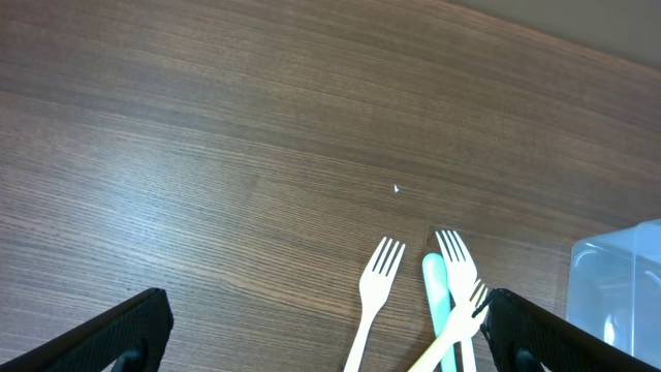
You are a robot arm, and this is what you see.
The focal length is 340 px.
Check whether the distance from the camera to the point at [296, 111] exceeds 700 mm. nope
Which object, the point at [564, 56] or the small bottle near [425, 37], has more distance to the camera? There isn't a small bottle in this view.
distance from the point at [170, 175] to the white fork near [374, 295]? Around 205 mm, point to point.
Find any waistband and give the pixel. This photo doesn't show any waistband.
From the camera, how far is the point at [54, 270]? Roughly 259 mm from the viewpoint.
